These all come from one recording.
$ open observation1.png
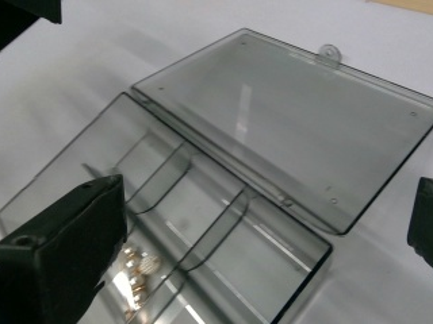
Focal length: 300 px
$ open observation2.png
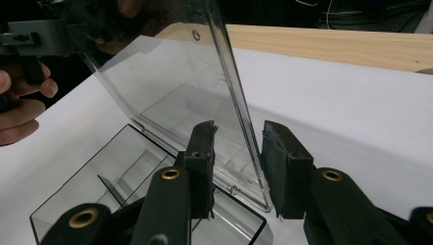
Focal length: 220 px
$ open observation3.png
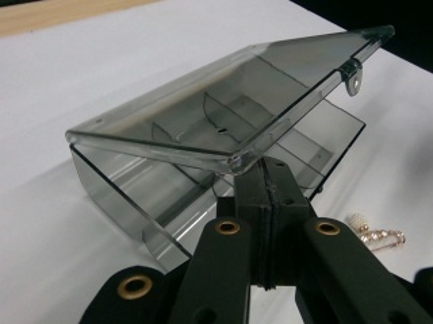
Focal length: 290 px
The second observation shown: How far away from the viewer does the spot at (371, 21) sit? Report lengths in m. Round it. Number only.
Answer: 1.31
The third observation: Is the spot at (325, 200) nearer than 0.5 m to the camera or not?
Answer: Yes.
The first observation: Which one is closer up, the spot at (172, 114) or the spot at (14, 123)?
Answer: spot at (172, 114)
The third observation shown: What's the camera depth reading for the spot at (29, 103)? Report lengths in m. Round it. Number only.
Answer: 0.24
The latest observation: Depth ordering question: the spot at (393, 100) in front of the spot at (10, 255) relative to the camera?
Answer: No.
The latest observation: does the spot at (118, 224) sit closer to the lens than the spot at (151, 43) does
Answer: Yes.
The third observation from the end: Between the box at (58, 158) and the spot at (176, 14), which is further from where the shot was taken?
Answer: spot at (176, 14)
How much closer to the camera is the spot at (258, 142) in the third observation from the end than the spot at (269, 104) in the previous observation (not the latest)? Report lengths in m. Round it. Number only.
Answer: 0.03
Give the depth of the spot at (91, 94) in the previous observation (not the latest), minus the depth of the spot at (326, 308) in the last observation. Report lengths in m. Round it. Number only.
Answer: 0.38
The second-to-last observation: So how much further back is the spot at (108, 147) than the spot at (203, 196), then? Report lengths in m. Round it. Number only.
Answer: 0.16
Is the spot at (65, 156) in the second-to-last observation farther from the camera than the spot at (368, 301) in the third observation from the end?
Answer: Yes.
